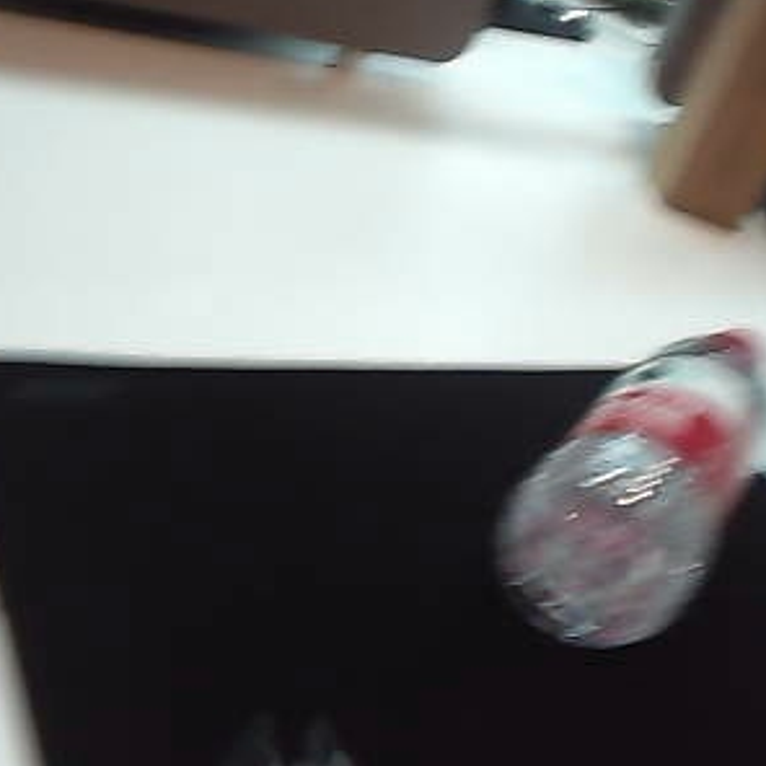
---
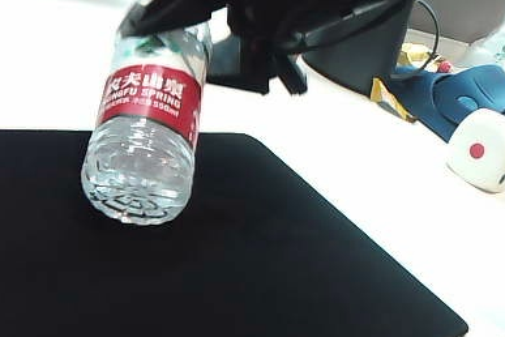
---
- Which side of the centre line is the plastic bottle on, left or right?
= left
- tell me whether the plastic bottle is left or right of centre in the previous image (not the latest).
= right
